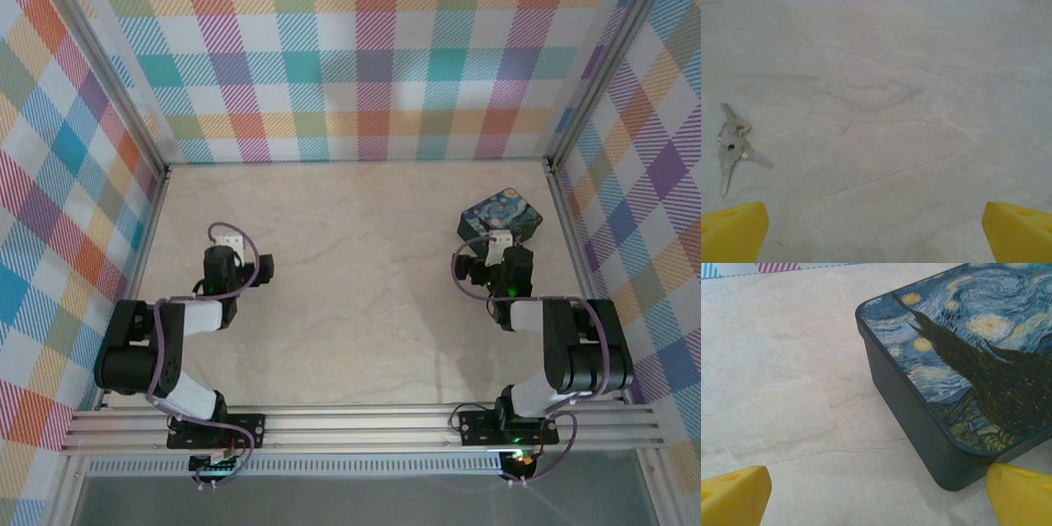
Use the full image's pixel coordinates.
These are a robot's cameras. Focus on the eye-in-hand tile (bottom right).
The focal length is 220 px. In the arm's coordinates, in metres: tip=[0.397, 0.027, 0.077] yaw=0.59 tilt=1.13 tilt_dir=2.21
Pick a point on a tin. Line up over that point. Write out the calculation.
Tin: at (964, 372)
Spot straight below the gripper: (887, 507)
Error right in the image ≈ 0.046 m
Error up in the image ≈ 0.046 m
Image right, in the arm's axes = (cos(yaw), sin(yaw)) = (cos(0.59), sin(0.59)) = (0.831, 0.556)
Image up, in the arm's axes = (-sin(yaw), cos(yaw)) = (-0.556, 0.831)
Move = error right × image right + error up × image up = 0.046 × (0.831, 0.556) + 0.046 × (-0.556, 0.831) = (0.013, 0.064) m
New position = tip + move = (0.397, 0.027) + (0.013, 0.064) = (0.410, 0.091) m
Length of the move = √(0.013² + 0.064²) = 0.065 m
Already lined up (within 0.02 m)? 0.065 ≥ 0.02, so no
